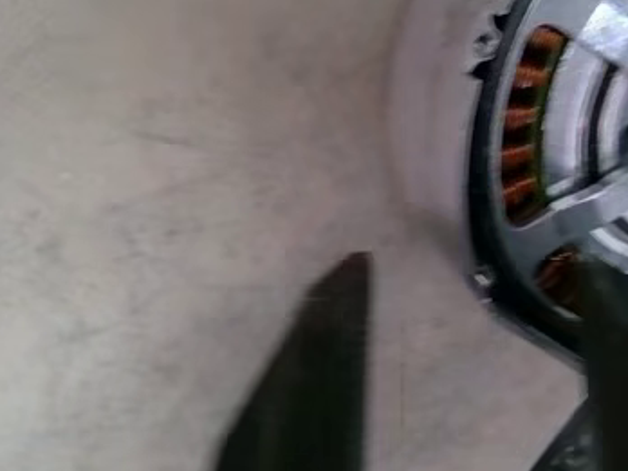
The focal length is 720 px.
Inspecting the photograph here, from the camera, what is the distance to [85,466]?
0.129 m

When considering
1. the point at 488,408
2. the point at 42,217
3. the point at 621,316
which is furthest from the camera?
the point at 488,408

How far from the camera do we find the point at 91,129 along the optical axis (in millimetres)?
103

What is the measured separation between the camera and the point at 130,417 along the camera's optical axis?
0.420 feet

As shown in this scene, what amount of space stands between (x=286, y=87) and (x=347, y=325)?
4.1cm

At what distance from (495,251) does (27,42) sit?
0.071m

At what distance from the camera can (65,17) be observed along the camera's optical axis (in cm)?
9.6

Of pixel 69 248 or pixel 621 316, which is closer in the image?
pixel 621 316

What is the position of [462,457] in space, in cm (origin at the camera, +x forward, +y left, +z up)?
(15.6, -3.2, -4.8)

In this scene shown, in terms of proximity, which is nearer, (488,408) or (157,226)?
(157,226)

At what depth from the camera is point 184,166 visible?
109 millimetres

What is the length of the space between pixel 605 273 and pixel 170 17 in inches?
2.64

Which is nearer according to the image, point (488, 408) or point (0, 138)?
point (0, 138)

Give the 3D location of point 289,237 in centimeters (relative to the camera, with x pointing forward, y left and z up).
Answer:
(11.9, 0.4, 0.0)

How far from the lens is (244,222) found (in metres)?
0.115

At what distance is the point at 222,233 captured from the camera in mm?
116

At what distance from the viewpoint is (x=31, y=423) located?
0.402ft

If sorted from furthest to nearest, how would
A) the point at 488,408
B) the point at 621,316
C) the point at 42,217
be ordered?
the point at 488,408, the point at 42,217, the point at 621,316

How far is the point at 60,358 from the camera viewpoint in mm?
119

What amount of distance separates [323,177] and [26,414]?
0.061 metres

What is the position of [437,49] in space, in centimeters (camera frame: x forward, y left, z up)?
(9.8, -1.8, 2.6)

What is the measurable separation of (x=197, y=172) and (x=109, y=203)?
0.014m

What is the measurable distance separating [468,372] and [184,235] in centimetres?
6.6
